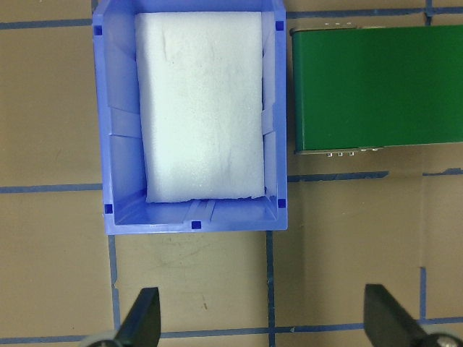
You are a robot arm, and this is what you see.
Up or down in image to aim the jaws at the white foam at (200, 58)	Up.
the blue bin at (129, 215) distance from fingertips	28.4 cm.
the white foam side-to-side offset relative to the gripper	Left: 6.1 cm.
